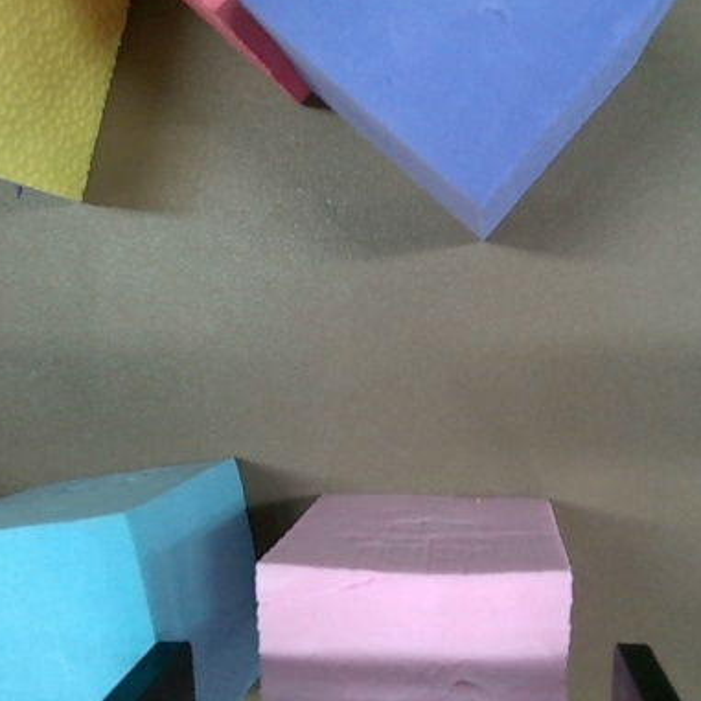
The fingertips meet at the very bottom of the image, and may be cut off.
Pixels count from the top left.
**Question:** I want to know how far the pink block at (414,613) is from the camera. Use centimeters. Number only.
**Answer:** 14.1

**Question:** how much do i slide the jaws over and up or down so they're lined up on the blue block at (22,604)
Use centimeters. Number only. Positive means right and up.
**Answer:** (-7.8, +2.4)

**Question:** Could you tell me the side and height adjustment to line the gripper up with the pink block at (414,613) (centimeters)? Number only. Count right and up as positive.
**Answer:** (+0.4, +2.5)

